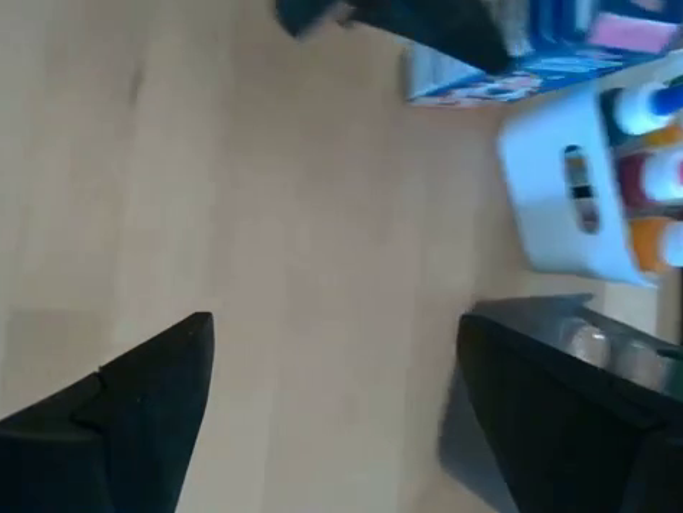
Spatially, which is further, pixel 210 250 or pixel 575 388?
pixel 210 250

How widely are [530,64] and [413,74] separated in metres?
0.09

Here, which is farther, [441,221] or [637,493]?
[441,221]

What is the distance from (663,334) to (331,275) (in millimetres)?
330

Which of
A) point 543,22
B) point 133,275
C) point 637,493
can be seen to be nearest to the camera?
point 637,493

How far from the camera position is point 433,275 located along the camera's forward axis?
1.085 ft

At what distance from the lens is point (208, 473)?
0.835ft

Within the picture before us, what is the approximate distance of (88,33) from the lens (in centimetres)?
23.3

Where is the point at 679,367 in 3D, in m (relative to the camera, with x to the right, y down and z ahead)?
(0.225, 0.074, 0.335)

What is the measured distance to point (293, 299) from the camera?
11.10 inches

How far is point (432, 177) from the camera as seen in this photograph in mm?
333

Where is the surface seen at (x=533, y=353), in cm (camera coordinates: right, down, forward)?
(3.4, 1.7, 8.6)

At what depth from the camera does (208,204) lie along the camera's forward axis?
0.26 meters

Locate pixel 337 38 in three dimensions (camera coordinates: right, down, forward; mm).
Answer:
(-3, -141, 302)

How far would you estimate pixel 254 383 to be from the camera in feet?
0.88

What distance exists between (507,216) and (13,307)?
0.33 m

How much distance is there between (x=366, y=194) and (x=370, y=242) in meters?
0.03

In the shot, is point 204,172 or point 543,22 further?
point 204,172

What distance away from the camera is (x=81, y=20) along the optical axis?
23.2 cm

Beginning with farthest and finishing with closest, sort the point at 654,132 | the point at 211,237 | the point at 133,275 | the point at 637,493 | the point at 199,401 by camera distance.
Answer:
the point at 654,132
the point at 211,237
the point at 133,275
the point at 199,401
the point at 637,493

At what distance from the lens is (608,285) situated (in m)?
0.41

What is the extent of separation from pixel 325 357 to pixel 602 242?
7.37 inches

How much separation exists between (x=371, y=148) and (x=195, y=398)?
24.7 centimetres
